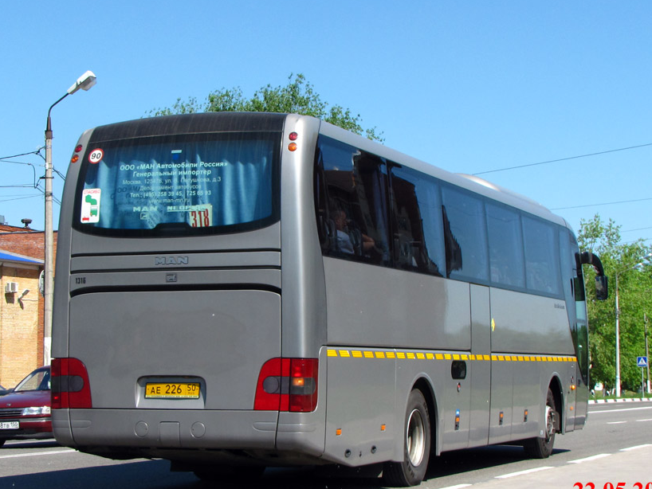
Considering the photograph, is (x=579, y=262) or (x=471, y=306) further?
(x=579, y=262)

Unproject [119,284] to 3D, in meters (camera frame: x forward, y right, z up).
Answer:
(10.68, -1.98, -0.39)

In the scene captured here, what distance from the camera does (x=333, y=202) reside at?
1074 cm

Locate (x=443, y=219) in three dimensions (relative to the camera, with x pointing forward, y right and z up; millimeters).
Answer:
(13498, 1422, 304)

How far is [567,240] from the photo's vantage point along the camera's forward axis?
18961 millimetres

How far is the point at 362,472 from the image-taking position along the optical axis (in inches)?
467

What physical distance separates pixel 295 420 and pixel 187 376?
1156 millimetres

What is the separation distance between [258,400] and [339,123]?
53826 mm

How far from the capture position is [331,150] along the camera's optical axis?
10.9 meters

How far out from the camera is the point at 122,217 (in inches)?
424

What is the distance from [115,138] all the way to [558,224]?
31.5ft

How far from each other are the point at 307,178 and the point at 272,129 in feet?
2.02

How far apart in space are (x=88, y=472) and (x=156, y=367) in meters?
3.93

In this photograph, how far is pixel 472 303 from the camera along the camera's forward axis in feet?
46.6

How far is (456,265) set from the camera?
45.0 feet

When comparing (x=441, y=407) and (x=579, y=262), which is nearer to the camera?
(x=441, y=407)

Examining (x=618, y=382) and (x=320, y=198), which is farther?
(x=618, y=382)

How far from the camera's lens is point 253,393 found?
10.1m

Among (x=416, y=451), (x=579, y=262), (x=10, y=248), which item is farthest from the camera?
(x=10, y=248)

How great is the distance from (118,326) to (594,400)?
181 ft

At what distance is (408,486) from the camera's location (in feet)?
39.8

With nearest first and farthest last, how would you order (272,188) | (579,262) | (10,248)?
(272,188) < (579,262) < (10,248)

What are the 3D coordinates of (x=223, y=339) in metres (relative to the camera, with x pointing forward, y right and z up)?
(10.26, -0.95, -0.88)
